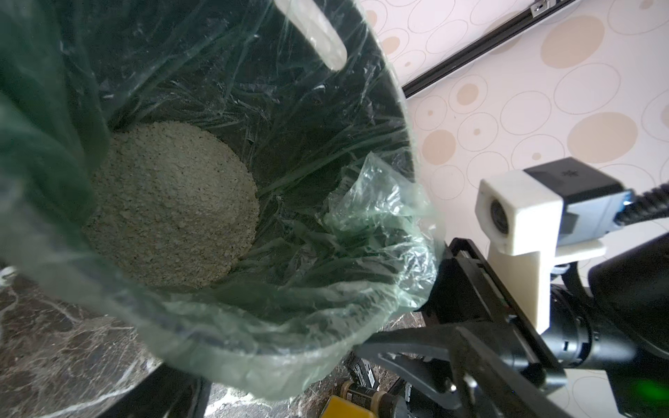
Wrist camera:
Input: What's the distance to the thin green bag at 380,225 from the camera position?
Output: The depth is 0.142 meters.
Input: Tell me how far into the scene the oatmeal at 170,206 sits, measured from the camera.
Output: 0.231 meters or so.
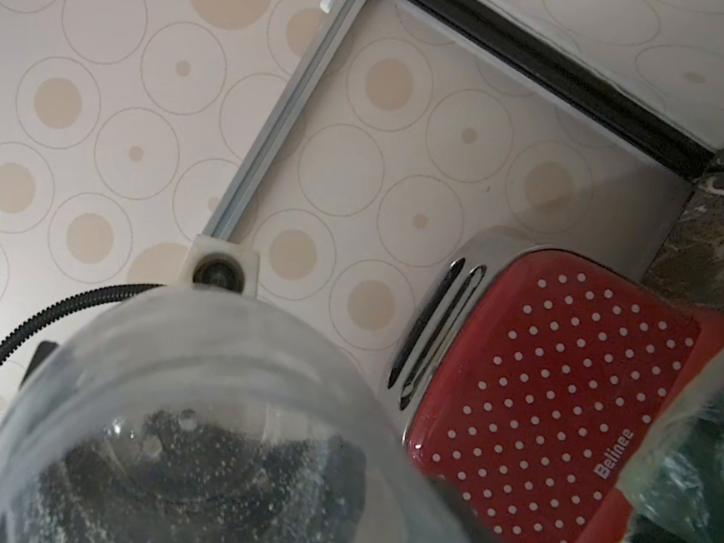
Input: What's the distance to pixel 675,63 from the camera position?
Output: The depth is 0.626 meters.
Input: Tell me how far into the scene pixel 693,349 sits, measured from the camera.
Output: 0.565 meters or so.
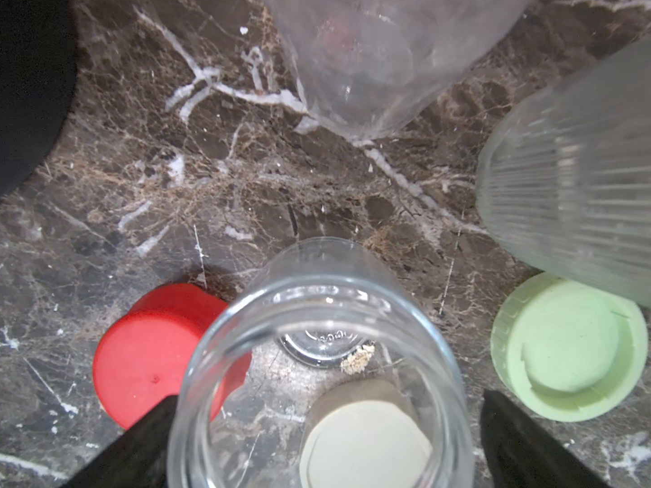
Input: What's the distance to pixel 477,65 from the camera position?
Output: The depth is 0.159 meters.
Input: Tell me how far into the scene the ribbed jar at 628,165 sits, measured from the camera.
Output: 0.072 meters or so.
